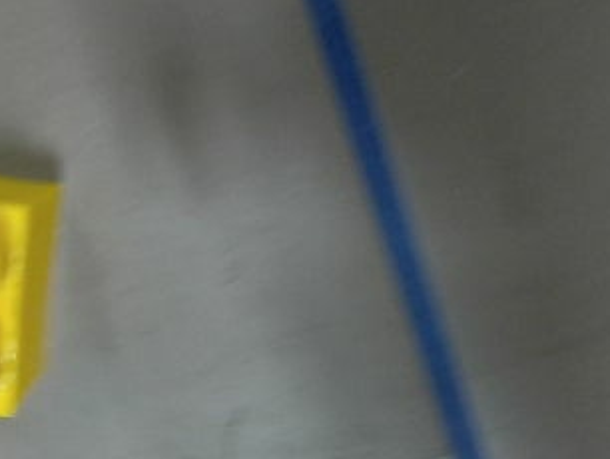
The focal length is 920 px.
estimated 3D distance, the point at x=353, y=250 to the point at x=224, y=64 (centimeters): 6.9
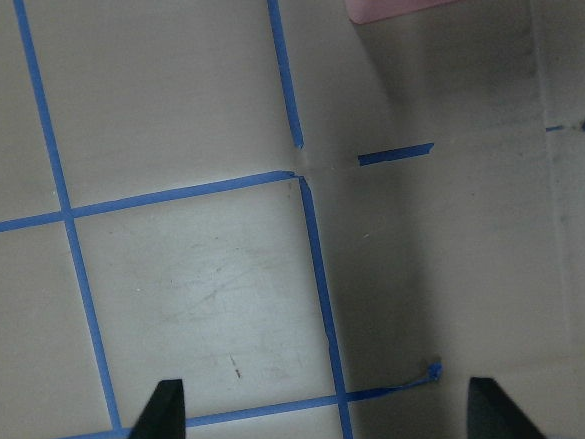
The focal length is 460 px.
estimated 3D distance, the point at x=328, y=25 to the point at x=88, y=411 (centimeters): 46.4
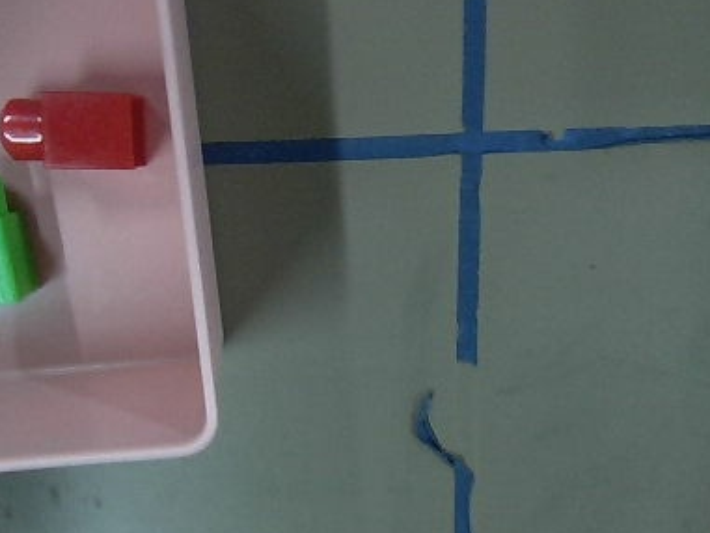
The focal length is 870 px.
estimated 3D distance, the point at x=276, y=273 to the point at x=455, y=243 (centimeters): 8.4
